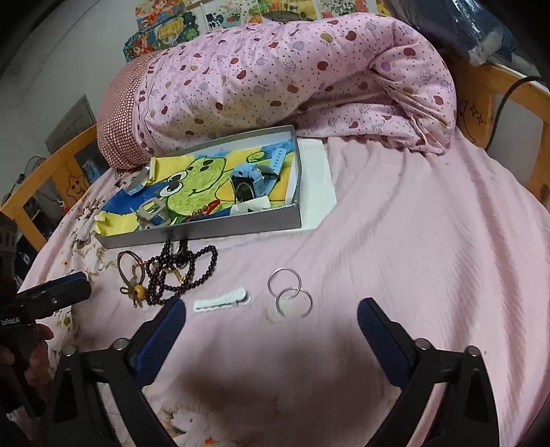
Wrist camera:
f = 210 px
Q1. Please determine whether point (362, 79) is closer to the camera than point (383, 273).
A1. no

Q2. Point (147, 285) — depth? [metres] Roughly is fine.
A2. 0.22 metres from the camera.

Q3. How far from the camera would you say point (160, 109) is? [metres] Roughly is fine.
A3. The depth is 0.35 metres.

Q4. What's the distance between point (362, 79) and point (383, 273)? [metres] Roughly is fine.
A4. Close to 0.37 metres.

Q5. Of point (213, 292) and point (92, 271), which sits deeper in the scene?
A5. My answer is point (92, 271).

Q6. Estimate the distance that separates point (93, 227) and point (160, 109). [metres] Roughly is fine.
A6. It comes to 0.30 metres.

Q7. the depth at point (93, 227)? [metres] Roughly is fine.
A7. Close to 0.36 metres.

